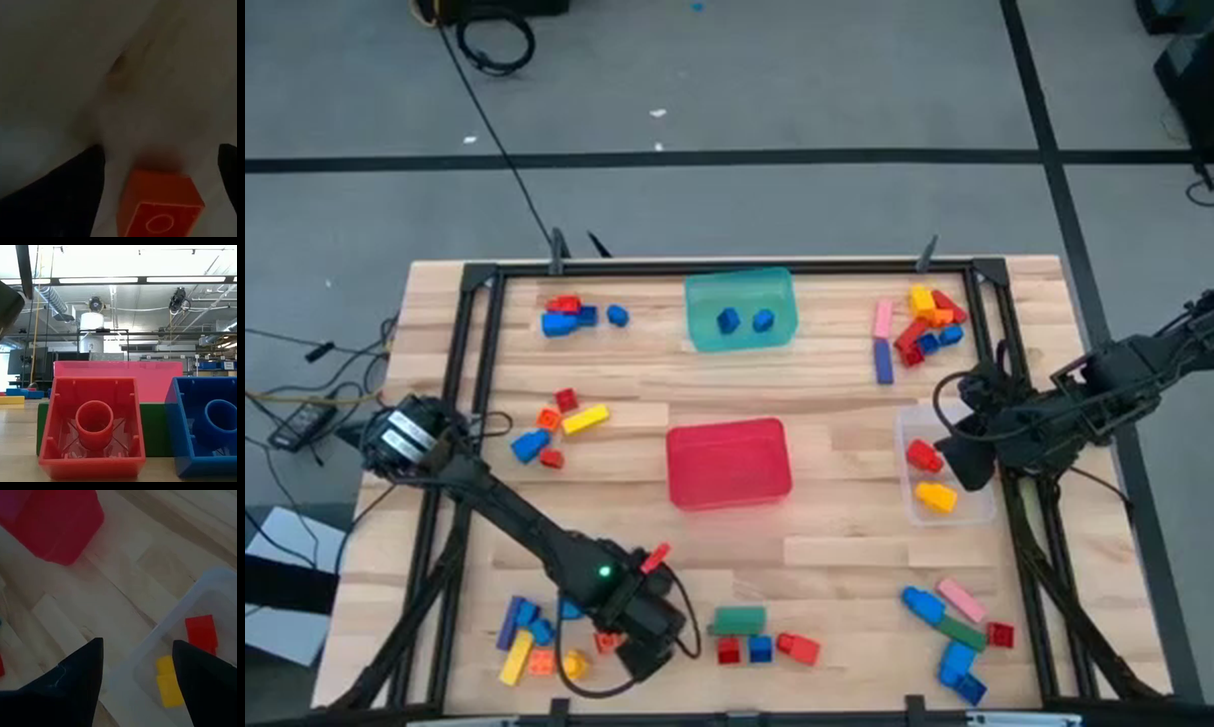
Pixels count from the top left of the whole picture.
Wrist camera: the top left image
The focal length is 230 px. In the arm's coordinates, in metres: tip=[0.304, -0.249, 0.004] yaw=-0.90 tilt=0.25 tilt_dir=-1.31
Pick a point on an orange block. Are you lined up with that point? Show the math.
Orange block: at (159, 206)
Going straight down, the gripper lands at: (161, 148)
Offset right in the image ~ -0.006 m
Offset up in the image ~ -0.020 m
Image right, in the arm's axes = (cos(yaw), sin(yaw)) = (cos(-0.90), sin(-0.90)) = (0.622, -0.783)
Image up, in the arm's axes = (-sin(yaw), cos(yaw)) = (0.783, 0.622)
Move = offset right * image right + offset up * image up = -0.006 * (0.622, -0.783) + (-0.020) * (0.783, 0.622) = (-0.019, -0.008) m
Goal = tip + move = (0.304, -0.249) + (-0.019, -0.008) = (0.285, -0.257) m
Length of the move = sqrt((-0.019)**2 + (-0.008)**2) = 0.021 m
Lined up (within 0.02 m)? 0.021 >= 0.02, so no
